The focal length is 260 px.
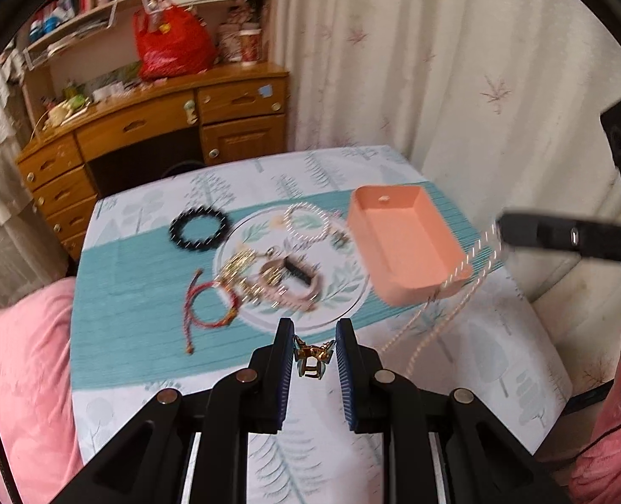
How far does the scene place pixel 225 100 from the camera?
813 millimetres

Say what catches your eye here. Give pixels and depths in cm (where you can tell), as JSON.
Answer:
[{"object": "black bead bracelet", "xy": [200, 231]}, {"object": "watch", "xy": [295, 277], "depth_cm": 32.2}, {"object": "pearl necklace", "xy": [475, 282]}, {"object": "table", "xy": [151, 381], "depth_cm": 21.9}, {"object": "orange tray", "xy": [405, 245], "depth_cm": 37.3}, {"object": "red cord bracelet", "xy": [211, 309]}]

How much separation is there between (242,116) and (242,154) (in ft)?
0.58

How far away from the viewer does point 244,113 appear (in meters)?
0.89

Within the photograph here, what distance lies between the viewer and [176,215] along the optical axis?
379mm

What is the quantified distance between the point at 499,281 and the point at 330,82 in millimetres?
645

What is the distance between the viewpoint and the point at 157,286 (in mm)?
294

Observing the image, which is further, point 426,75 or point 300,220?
point 426,75

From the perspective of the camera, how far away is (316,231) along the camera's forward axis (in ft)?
1.24

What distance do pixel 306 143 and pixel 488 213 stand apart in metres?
0.71

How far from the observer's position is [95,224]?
0.35 m

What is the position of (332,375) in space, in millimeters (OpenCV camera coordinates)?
(23, 127, 248)

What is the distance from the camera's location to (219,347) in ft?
0.84

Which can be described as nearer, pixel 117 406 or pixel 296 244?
pixel 117 406

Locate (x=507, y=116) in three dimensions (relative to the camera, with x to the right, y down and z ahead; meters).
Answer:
(0.307, -0.216, 0.278)

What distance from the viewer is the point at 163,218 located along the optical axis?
37.2cm

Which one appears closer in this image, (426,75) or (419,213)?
(419,213)

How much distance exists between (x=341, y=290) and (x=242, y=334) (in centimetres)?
13.0
